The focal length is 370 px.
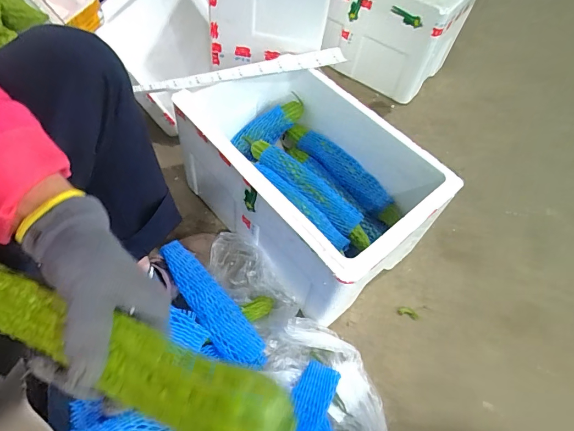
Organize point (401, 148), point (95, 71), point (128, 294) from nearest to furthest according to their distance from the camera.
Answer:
1. point (128, 294)
2. point (95, 71)
3. point (401, 148)

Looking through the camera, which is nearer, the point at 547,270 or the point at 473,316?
the point at 473,316

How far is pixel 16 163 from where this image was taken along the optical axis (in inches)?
10.88

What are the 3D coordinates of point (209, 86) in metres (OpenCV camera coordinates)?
(-0.141, -0.235, 0.672)

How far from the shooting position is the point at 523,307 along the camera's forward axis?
0.76 meters

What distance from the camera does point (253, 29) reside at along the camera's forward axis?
29.76 inches

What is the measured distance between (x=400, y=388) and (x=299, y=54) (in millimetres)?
667

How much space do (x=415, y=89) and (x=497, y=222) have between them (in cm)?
45.1

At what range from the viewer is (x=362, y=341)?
2.256ft

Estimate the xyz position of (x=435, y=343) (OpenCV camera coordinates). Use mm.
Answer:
(279, 241, 697)

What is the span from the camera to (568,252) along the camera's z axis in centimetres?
86.2

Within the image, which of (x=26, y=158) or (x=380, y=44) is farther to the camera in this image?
(x=380, y=44)

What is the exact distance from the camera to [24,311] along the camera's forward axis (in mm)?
258

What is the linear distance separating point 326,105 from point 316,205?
22.0cm

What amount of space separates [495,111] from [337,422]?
3.558 ft

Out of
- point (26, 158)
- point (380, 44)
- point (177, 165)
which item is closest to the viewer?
point (26, 158)

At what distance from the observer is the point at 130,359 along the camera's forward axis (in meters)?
0.20

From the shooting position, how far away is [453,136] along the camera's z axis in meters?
1.04

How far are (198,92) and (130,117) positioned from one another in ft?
0.90

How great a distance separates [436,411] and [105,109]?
67.1cm

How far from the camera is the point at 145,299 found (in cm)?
25.6

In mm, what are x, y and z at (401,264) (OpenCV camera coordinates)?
(239, 101, 772)

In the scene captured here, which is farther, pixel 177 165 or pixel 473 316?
pixel 177 165
